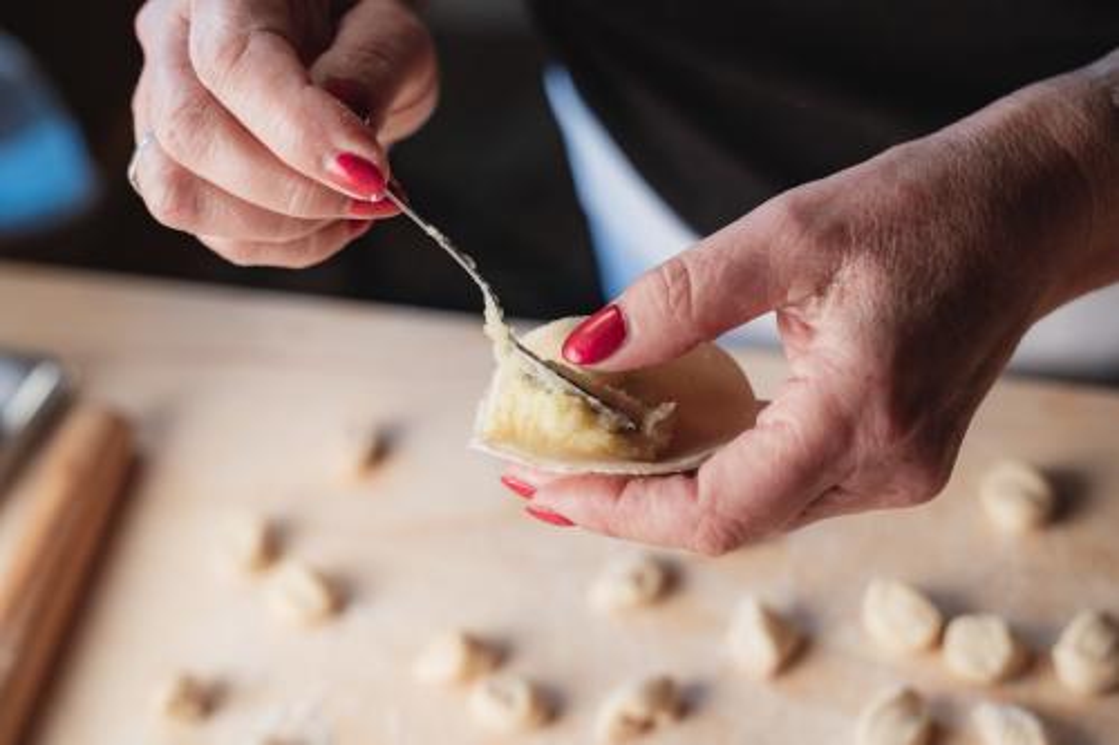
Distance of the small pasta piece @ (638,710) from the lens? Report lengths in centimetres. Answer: ~63 cm
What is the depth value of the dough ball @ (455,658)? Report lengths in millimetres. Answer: ~654 mm
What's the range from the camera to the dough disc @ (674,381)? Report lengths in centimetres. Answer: ~58 cm
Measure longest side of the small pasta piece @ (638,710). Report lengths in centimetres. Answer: ~3 cm
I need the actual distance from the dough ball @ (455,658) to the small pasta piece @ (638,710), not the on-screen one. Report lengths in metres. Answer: ~0.06 m
